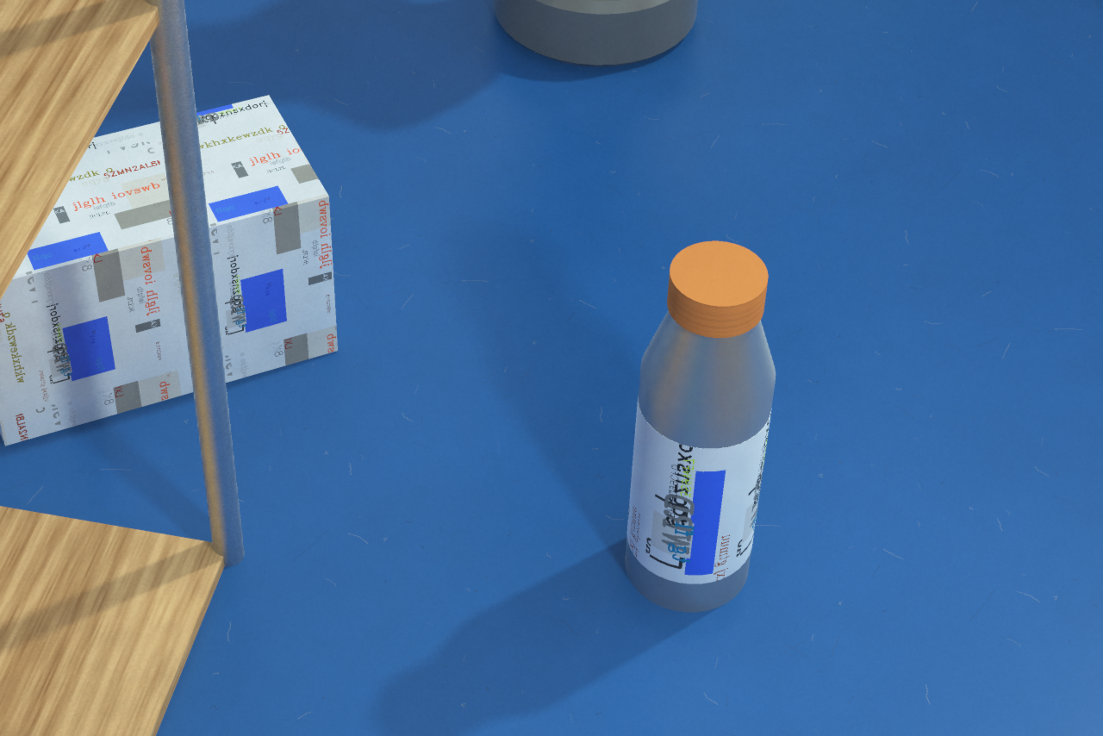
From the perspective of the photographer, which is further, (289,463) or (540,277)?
(540,277)

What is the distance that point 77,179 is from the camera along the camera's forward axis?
0.763 meters

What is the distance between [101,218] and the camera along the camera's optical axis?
74.8 centimetres

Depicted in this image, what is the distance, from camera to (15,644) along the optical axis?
70.3 centimetres

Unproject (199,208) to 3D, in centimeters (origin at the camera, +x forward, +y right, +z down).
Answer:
(62.7, -10.3, -4.7)

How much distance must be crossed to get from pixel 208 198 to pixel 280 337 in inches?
2.59

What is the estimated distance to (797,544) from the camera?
2.466 ft

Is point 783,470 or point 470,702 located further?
point 783,470

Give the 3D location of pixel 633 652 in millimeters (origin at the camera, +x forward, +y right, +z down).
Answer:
(715, 28, 95)

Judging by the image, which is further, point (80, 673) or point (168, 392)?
point (168, 392)

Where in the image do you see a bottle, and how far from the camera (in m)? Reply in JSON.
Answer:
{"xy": [701, 432], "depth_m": 0.667}

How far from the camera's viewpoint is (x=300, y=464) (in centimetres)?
77.2

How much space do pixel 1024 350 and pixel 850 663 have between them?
17.5 centimetres

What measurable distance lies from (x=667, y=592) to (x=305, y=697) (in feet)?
0.415

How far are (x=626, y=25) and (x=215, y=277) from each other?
0.257m

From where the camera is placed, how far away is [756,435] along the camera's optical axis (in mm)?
677

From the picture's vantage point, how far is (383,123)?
3.009 ft

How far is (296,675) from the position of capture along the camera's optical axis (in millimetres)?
704
